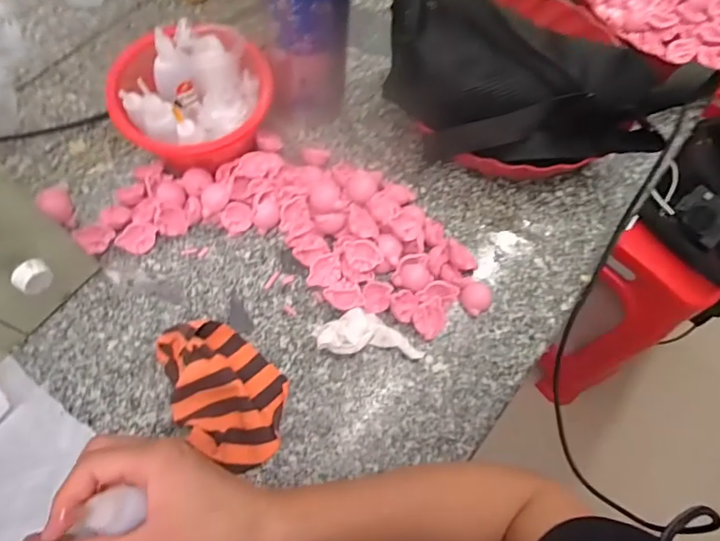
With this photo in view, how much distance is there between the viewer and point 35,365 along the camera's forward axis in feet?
1.326

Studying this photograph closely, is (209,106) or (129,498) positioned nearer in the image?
(129,498)

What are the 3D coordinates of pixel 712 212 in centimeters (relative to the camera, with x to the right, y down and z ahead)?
(54.6, -8.8, 77.9)

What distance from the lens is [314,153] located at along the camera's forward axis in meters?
0.495

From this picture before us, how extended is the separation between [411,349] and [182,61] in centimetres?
35.5

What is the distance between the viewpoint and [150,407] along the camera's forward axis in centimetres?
39.9

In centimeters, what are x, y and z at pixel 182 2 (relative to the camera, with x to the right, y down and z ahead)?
(-21.7, -32.6, 58.7)

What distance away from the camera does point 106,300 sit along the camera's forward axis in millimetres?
435

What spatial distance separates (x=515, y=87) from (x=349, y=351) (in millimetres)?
276

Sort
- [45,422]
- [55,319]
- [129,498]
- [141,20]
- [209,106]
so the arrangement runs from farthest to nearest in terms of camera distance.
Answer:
[141,20]
[209,106]
[55,319]
[45,422]
[129,498]

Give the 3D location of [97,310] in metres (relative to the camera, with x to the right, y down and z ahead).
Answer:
(-0.243, 0.037, 0.429)

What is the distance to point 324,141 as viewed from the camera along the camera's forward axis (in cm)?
52.7

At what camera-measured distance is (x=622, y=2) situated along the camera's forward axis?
0.613 meters

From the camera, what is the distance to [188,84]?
1.587 feet

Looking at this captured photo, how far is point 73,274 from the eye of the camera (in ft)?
1.379

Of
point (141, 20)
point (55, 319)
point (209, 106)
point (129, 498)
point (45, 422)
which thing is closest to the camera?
point (129, 498)

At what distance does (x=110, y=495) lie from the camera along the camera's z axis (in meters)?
0.238

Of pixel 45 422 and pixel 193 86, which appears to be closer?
pixel 45 422

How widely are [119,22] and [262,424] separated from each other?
502 millimetres

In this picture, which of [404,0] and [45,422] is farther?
[404,0]

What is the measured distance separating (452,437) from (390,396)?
0.208 feet

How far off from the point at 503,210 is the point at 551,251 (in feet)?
0.207

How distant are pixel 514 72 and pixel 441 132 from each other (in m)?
0.081
